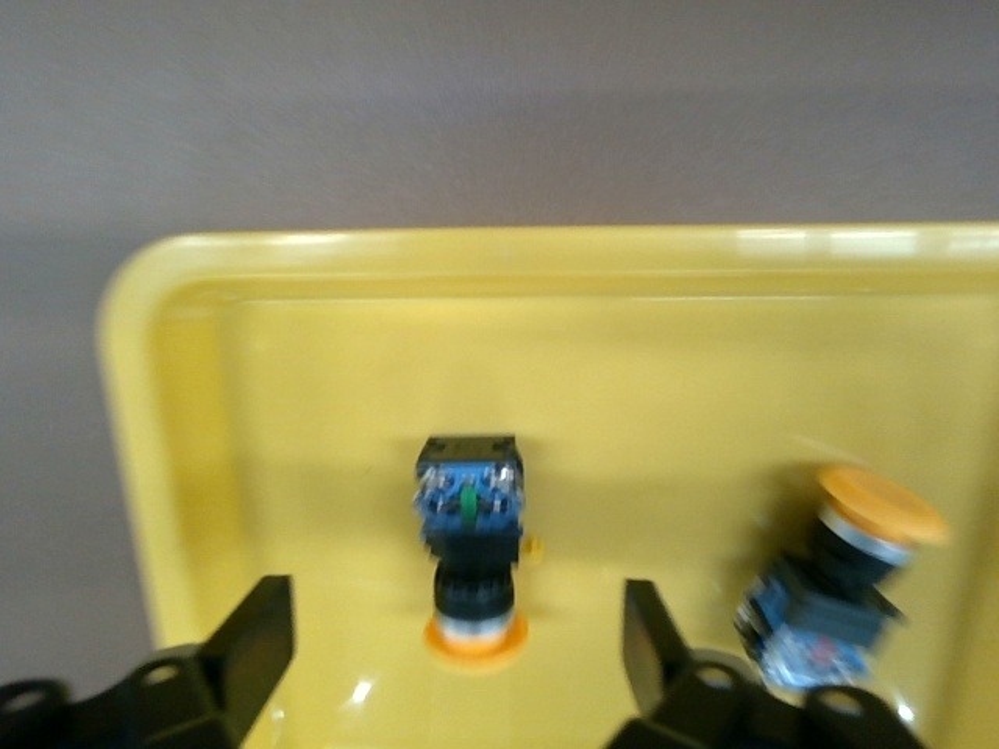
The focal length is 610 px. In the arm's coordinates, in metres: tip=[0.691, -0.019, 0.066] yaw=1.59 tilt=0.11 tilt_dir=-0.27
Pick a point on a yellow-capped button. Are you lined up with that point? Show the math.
Yellow-capped button: pixel (472, 546)
Where the gripper would land: (473, 531)
Error right in the picture ≈ -0.001 m
Error up in the picture ≈ -0.006 m
Picture right, in the arm's axes = (cos(yaw), sin(yaw)) = (cos(1.59), sin(1.59)) = (-0.019, 1.000)
Picture up, in the arm's axes = (-sin(yaw), cos(yaw)) = (-1.000, -0.019)
Move = error right × picture right + error up × picture up = -0.001 × (-0.019, 1.000) + (-0.006) × (-1.000, -0.019) = (0.006, -0.001) m
Target = tip + move = (0.691, -0.019) + (0.006, -0.001) = (0.697, -0.020) m
Distance to move = √(0.006² + (-0.001)²) = 0.006 m
Lined up (within 0.02 m)? 0.006 < 0.02, so yes
